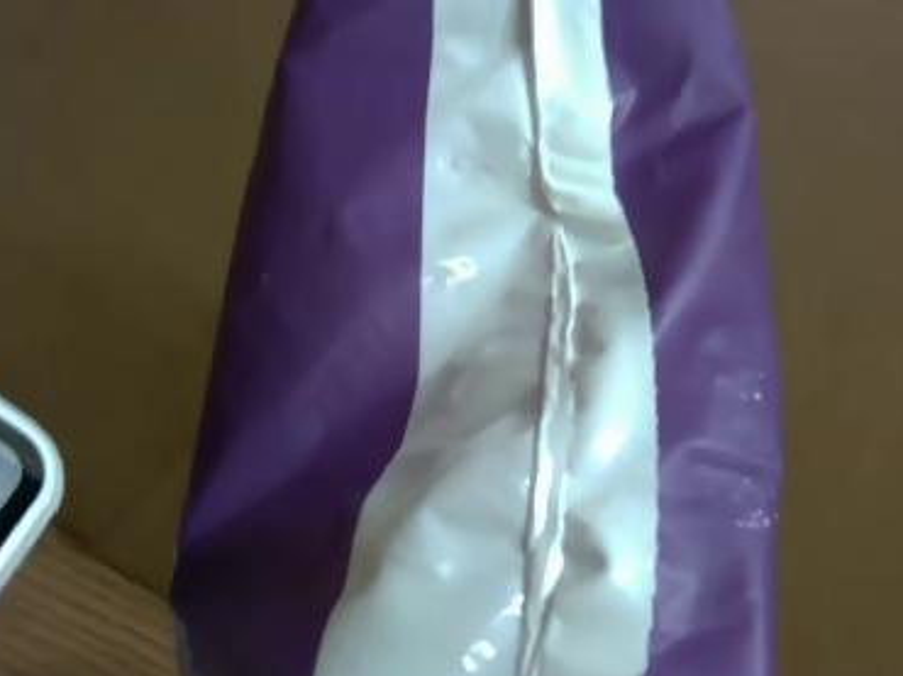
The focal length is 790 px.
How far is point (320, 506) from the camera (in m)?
0.07
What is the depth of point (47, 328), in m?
0.31
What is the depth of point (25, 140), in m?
0.27
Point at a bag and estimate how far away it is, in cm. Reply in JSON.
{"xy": [482, 523], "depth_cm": 6.0}
